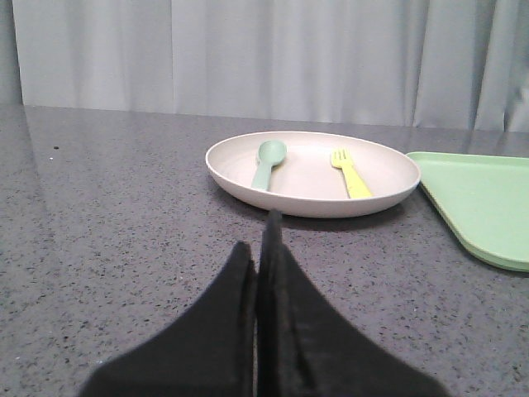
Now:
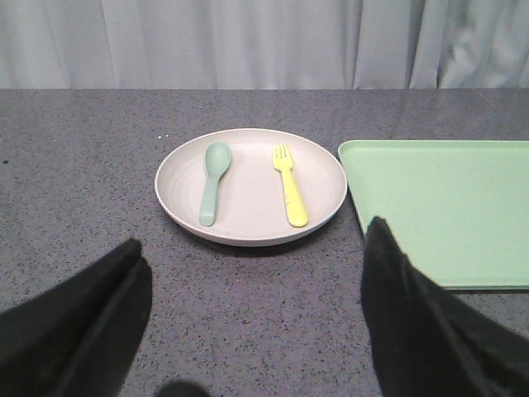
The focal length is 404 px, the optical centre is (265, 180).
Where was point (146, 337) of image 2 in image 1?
[181, 282]
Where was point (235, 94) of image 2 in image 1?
[289, 123]
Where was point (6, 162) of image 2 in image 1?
[56, 148]
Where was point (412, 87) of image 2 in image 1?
[477, 128]
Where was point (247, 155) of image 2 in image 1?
[303, 155]
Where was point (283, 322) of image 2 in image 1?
[351, 286]
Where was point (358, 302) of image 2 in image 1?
[447, 278]
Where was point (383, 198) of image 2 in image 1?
[462, 198]
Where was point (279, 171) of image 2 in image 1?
[339, 168]
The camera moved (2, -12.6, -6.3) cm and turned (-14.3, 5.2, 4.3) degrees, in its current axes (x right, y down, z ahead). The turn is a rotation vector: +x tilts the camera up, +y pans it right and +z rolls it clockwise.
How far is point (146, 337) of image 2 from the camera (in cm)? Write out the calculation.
Same point in image 1: (181, 282)
Lens distortion: small
Without the rotation = (181, 282) rotated by (14.3, -5.2, -4.3) degrees = (149, 187)
Shift in y = 187 - 337 = -150 px
Pixels from centre = 187 - 180 = 7 px
Depth = (focal length · move down - pixels from centre · move ahead) / shift = (404 · (-12.6) - 7 · (-6.3)) / (-150) = (-5090.4 - (-44.1)) / (-150) = -5046.3 / (-150) = 33.6 cm
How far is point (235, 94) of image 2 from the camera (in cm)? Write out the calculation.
Same point in image 1: (289, 123)
Lens distortion: small
Without the rotation = (289, 123) rotated by (14.3, -5.2, -4.3) degrees = (244, 14)
Shift in y = 14 - 94 = -80 px
Pixels from centre = 14 - 180 = -166 px
Depth = (focal length · move down - pixels from centre · move ahead) / shift = (404 · (-12.6) - (-166) · (-6.3)) / (-80) = (-5090.4 - 1045.8) / (-80) = -6136.2 / (-80) = 76.7 cm
